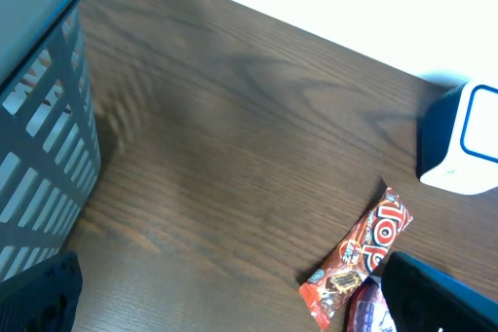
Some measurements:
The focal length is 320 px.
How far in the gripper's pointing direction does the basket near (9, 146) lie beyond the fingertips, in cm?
For the fingertips to be even with the basket near (9, 146), the arm must advance 5.5 centimetres.

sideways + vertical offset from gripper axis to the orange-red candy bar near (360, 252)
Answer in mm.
To line the gripper up with the orange-red candy bar near (360, 252) in its own frame, it should move 143 millimetres to the right and 174 millimetres down.

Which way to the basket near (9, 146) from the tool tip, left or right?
Aligning the TCP with the basket near (9, 146) requires a shift to the left.

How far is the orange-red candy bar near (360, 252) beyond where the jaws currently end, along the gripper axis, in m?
Along where the gripper points, the separation between its tips and the orange-red candy bar near (360, 252) is 0.195 metres.

